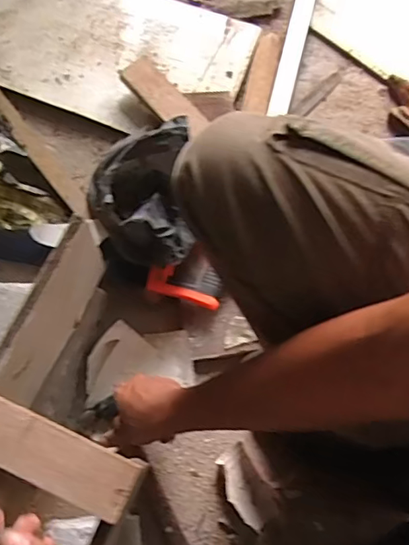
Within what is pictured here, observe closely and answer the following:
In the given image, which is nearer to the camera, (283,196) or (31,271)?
(283,196)

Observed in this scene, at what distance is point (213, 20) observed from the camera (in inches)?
35.17

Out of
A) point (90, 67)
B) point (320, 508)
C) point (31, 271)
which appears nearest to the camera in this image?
point (320, 508)

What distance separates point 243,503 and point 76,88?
657 mm

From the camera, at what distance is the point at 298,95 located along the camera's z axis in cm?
88.4

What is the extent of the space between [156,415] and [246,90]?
22.59 inches

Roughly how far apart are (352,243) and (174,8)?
671 mm

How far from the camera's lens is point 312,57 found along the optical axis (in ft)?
2.960

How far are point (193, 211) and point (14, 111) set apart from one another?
49.4cm

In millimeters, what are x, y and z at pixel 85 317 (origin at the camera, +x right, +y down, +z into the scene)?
(-154, 59, 644)

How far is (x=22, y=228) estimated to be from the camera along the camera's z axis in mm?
740

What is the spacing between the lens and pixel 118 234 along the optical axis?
24.47 inches

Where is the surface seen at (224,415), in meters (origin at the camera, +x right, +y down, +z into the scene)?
(0.017, 0.131, 0.459)

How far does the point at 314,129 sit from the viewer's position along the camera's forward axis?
1.315 ft

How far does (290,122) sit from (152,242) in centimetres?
27.1

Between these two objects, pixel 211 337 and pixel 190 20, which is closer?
pixel 211 337

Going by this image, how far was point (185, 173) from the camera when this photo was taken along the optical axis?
0.410 metres

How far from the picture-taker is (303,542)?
633 mm

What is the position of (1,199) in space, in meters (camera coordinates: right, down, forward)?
(-0.291, -0.103, 0.717)

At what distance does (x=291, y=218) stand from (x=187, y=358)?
13.53 inches

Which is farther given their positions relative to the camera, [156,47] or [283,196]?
[156,47]

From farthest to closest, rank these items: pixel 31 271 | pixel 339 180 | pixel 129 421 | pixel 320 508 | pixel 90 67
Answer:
pixel 90 67, pixel 31 271, pixel 320 508, pixel 129 421, pixel 339 180

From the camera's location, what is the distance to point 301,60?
0.895 metres
